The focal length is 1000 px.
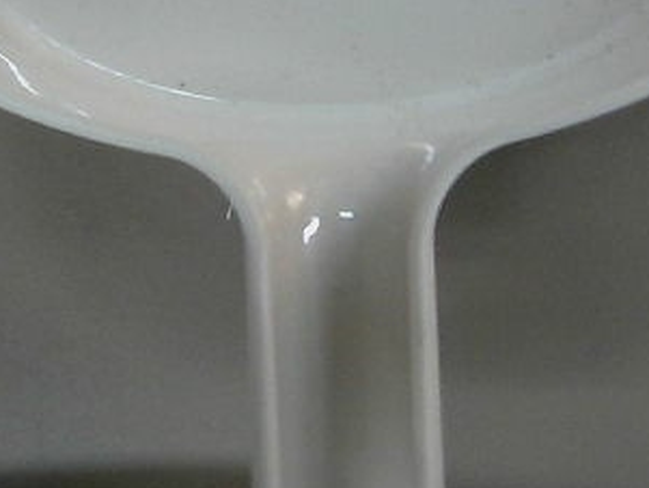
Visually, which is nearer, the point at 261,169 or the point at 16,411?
the point at 261,169

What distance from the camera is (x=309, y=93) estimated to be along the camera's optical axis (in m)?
0.224

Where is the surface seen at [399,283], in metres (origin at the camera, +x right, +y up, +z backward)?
(0.012, -0.006, -0.160)

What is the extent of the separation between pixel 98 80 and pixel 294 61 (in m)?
0.044

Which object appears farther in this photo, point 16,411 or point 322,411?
point 16,411

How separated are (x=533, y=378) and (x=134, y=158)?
4.12 inches

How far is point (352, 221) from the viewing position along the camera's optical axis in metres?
0.163

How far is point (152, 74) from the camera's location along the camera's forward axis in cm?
22.5

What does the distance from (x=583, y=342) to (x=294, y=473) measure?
10.1 centimetres

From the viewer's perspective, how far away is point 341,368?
0.160 metres

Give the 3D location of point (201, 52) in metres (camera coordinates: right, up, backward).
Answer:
(-0.028, 0.043, -0.225)

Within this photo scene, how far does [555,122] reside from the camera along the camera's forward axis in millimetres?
166

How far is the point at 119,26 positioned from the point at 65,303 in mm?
65

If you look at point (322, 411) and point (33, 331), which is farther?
point (33, 331)

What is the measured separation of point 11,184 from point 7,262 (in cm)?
1.8

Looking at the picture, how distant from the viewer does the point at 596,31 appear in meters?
0.224

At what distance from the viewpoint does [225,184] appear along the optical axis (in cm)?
16.7

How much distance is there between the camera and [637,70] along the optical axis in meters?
0.196

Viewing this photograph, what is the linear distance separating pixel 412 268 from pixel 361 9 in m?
0.086

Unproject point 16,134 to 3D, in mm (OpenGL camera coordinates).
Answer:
(-72, 25, -230)

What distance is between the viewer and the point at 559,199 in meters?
0.230
